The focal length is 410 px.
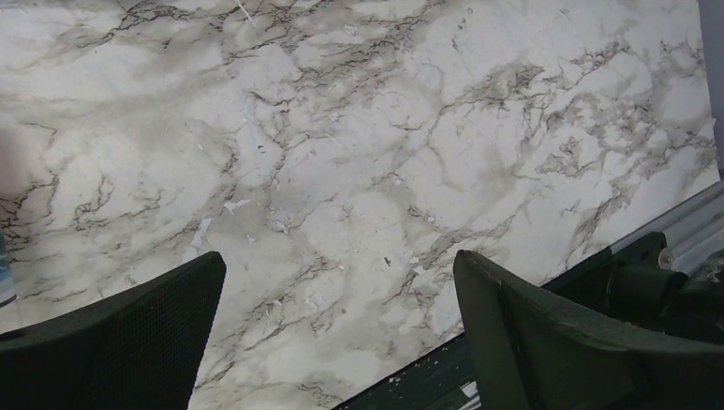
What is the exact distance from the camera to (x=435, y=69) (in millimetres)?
346

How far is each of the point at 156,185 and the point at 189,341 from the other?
170 millimetres

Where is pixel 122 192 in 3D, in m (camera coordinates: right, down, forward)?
(-0.149, -0.008, 0.249)

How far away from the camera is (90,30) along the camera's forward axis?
238mm

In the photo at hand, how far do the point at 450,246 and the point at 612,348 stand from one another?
300 millimetres

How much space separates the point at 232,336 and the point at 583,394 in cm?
25.5

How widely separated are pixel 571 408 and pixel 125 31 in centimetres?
29.0

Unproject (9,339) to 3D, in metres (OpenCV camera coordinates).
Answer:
(-0.066, 0.025, 0.074)

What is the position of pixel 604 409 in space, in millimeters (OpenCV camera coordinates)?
(39, 32, 64)

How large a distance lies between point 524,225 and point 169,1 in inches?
13.76

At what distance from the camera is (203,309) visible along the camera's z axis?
12.9cm

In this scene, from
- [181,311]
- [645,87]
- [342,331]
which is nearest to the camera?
[181,311]

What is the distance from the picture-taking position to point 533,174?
402 mm

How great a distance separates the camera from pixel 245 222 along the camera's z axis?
0.927 ft

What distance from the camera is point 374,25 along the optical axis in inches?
12.59

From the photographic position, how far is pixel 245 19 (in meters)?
0.277

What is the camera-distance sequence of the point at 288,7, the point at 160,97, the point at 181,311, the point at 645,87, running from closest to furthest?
the point at 181,311 < the point at 160,97 < the point at 288,7 < the point at 645,87

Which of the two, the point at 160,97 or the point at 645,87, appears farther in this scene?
the point at 645,87

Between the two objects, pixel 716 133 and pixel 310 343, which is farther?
pixel 716 133

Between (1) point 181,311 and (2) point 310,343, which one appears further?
(2) point 310,343

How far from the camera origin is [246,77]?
279 mm

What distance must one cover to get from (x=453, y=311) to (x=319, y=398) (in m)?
0.138

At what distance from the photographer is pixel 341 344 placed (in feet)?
1.043
